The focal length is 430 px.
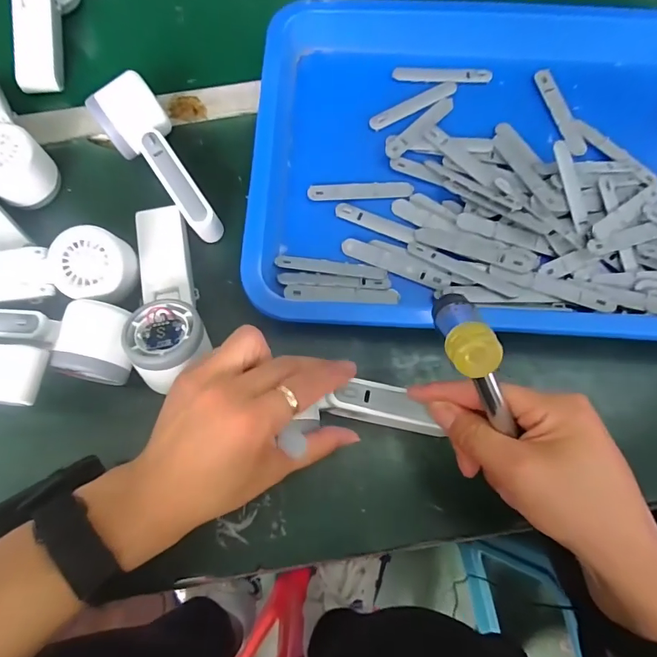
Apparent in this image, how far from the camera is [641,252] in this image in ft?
1.27

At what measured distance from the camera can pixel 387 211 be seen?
0.39m

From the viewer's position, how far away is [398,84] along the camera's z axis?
438mm

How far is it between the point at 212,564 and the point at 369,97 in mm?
440

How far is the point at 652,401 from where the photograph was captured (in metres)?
0.37

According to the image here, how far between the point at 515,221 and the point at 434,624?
0.34 m

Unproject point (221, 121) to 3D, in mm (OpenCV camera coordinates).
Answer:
(-107, -205, 418)

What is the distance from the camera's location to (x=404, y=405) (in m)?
0.31

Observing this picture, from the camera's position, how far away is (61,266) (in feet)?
1.01

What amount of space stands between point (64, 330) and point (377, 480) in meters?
0.26

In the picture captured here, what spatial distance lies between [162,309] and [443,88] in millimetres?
344

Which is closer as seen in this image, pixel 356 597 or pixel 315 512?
pixel 315 512

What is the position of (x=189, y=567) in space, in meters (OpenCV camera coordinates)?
(-0.102, 0.175, 0.302)

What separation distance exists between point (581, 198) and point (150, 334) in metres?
0.37

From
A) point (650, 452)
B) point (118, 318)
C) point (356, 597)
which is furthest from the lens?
point (356, 597)

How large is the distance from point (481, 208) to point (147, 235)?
0.29 metres

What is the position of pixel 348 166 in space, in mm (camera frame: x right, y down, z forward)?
(17, -153, 410)

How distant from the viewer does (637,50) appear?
0.46m

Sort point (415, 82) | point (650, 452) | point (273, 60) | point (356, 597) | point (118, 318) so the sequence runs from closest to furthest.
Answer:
1. point (118, 318)
2. point (650, 452)
3. point (273, 60)
4. point (415, 82)
5. point (356, 597)

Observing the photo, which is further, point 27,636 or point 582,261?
point 582,261

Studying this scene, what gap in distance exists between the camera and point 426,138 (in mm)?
409

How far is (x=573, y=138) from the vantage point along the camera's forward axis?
1.411ft
